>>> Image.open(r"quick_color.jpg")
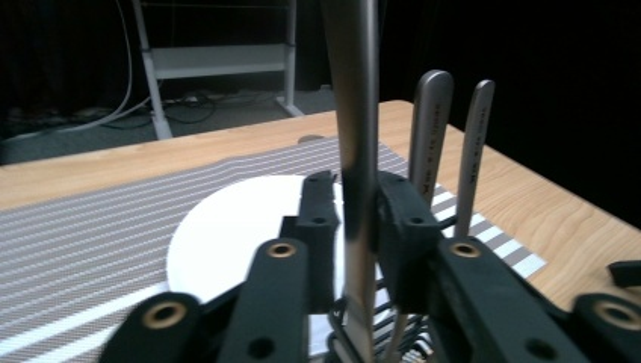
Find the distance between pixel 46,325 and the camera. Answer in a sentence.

The camera's distance to pixel 46,325 comes out to 0.229 meters.

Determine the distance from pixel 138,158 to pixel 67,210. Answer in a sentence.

The real-world distance between pixel 138,158 and pixel 67,210 is approximately 0.104 meters.

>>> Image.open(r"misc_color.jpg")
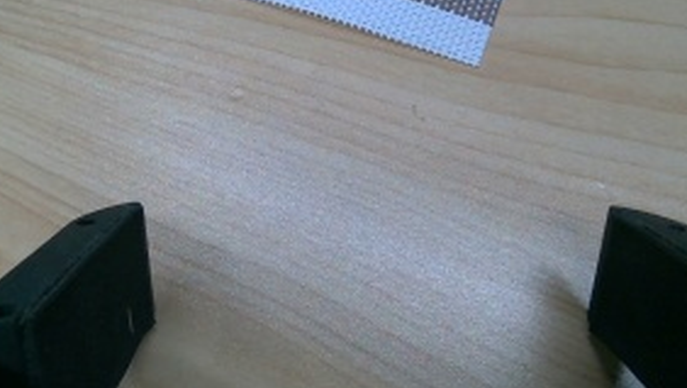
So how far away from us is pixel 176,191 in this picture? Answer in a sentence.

Seen from the camera, pixel 176,191 lies at a depth of 0.112 meters.

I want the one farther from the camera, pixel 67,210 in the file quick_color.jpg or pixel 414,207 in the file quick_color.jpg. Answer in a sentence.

Measured from the camera, the farther of pixel 67,210 in the file quick_color.jpg and pixel 414,207 in the file quick_color.jpg is pixel 67,210 in the file quick_color.jpg.

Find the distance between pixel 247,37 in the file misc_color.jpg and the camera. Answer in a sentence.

Pixel 247,37 in the file misc_color.jpg lies at roughly 0.134 meters from the camera.

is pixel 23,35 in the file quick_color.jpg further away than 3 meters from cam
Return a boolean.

false

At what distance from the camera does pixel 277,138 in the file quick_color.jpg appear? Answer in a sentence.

Along the camera's viewing axis, pixel 277,138 in the file quick_color.jpg is 0.471 meters out.

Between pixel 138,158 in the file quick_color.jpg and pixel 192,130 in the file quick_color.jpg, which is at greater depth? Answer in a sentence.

Measured from the camera, the farther of pixel 138,158 in the file quick_color.jpg and pixel 192,130 in the file quick_color.jpg is pixel 192,130 in the file quick_color.jpg.

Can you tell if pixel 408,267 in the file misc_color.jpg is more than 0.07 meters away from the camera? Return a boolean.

true

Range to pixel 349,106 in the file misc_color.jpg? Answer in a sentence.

Relative to the camera, pixel 349,106 in the file misc_color.jpg sits at a depth of 0.124 meters.

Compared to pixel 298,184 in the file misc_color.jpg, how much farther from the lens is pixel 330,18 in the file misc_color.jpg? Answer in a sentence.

Pixel 330,18 in the file misc_color.jpg is more remote from the camera than pixel 298,184 in the file misc_color.jpg by 0.023 meters.

